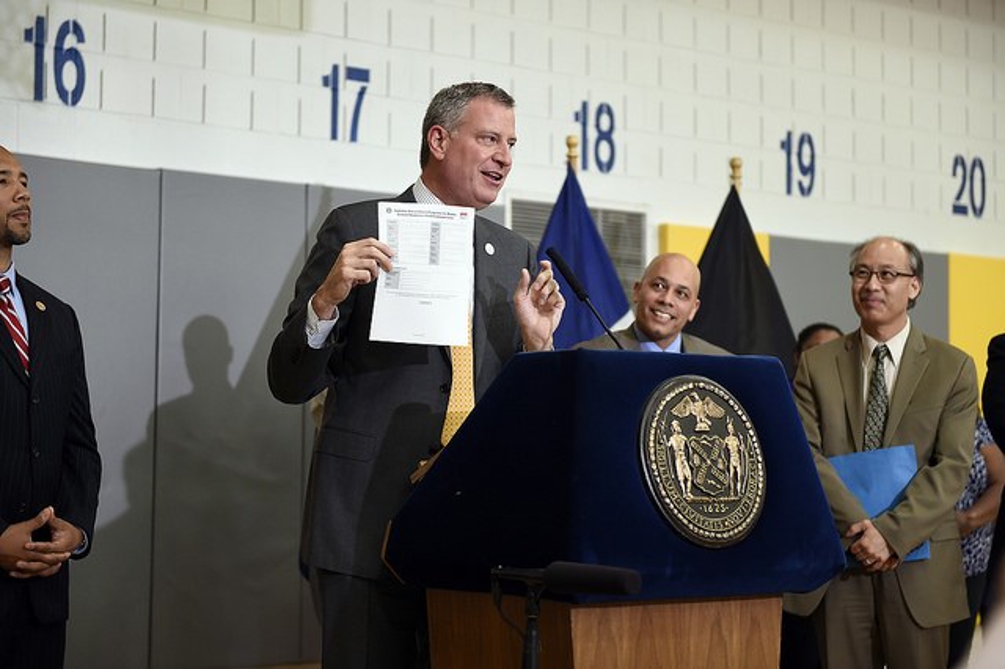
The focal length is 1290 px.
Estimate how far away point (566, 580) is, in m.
1.671
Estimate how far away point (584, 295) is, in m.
2.365
